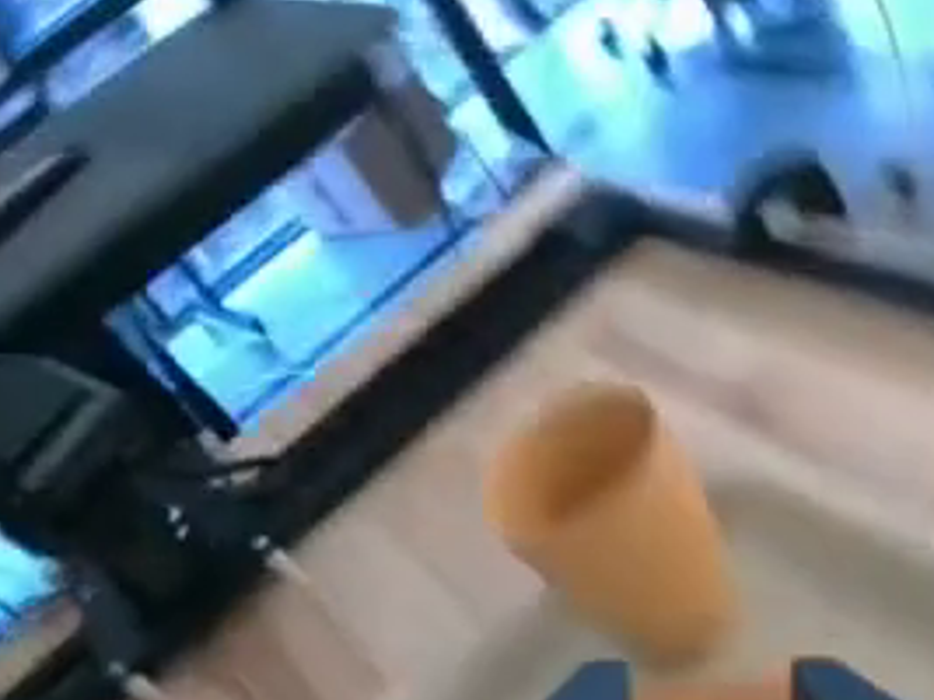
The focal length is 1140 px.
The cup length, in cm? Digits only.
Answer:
11.6
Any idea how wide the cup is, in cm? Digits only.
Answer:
6.8
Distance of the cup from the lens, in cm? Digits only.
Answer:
39.7
